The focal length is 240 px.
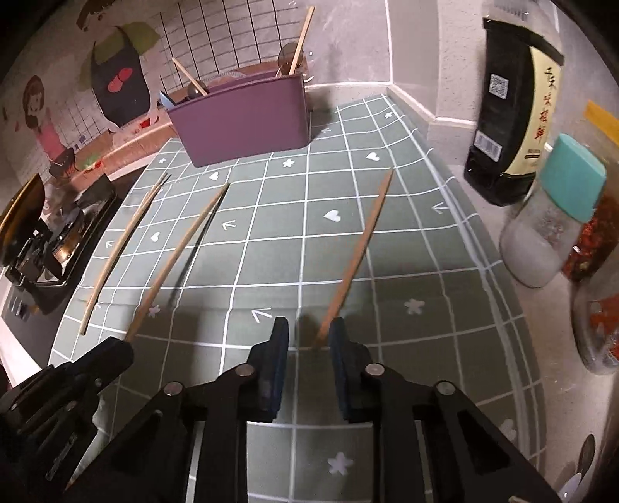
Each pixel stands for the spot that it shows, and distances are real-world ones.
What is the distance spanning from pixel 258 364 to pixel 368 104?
0.41m

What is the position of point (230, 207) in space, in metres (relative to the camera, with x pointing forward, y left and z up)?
(0.235, 0.082, 0.058)

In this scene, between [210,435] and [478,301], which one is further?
[478,301]

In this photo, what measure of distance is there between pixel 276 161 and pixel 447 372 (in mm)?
277

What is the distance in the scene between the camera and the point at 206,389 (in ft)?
0.21

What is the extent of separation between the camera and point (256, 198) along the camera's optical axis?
23.6cm

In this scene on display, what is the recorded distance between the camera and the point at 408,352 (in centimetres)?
12.5

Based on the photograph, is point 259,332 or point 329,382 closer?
point 329,382

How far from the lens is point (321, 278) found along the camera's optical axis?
6.57 inches

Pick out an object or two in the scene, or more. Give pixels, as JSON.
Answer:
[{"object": "bottles", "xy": [511, 116]}]

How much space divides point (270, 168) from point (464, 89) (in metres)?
0.26

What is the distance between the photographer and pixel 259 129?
0.27 meters

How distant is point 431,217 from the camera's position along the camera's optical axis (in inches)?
7.35

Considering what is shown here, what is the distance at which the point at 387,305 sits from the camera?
5.72 inches

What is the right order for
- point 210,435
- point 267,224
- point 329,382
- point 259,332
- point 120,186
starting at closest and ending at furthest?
point 210,435, point 329,382, point 259,332, point 267,224, point 120,186

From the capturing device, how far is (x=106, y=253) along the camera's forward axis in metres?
0.23

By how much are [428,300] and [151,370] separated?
205 mm

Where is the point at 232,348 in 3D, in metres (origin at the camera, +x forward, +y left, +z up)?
(0.144, 0.050, -0.056)
